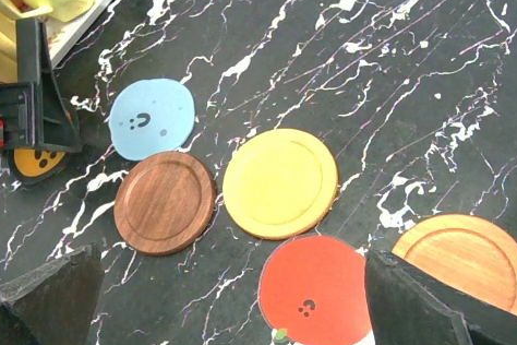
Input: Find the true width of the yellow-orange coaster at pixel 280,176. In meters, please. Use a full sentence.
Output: In reality, the yellow-orange coaster at pixel 280,176 is 0.089 m wide.
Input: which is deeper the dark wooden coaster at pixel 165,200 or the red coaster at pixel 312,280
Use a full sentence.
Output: Of the dark wooden coaster at pixel 165,200 and the red coaster at pixel 312,280, the one sitting further away is the dark wooden coaster.
